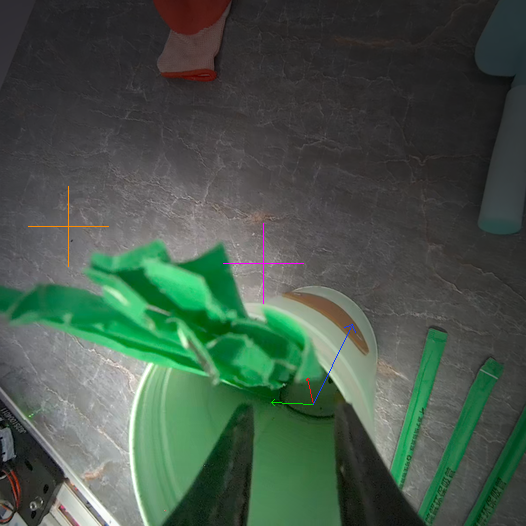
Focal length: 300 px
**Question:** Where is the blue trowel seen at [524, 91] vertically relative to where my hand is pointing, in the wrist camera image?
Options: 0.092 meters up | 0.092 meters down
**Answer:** 0.092 meters up

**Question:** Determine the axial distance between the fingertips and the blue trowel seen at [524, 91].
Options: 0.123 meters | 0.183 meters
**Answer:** 0.183 meters

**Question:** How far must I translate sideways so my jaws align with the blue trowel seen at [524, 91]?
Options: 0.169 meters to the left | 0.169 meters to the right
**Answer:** 0.169 meters to the right

